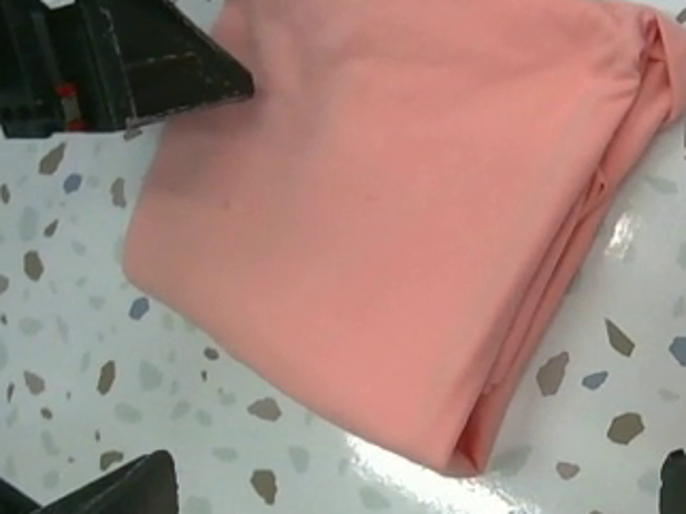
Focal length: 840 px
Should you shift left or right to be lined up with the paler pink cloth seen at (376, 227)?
left
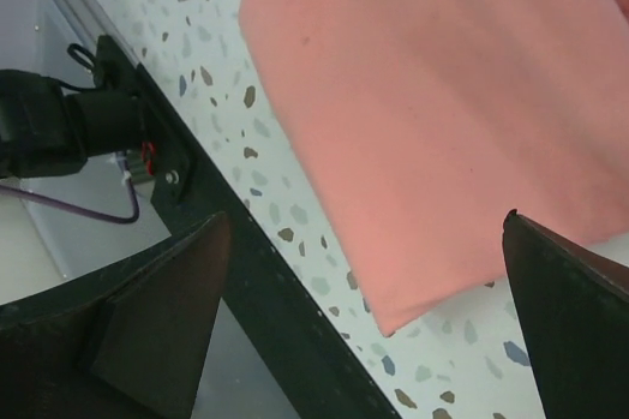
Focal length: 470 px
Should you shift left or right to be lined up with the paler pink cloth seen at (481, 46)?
right
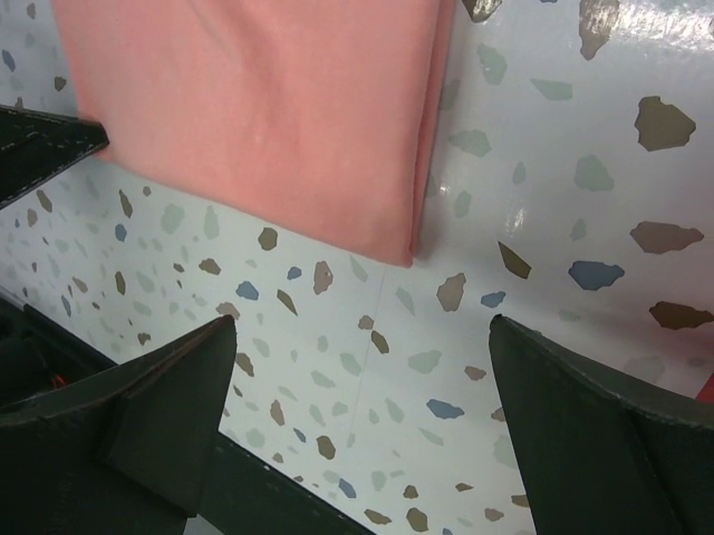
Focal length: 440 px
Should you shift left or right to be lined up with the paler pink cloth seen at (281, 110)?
left
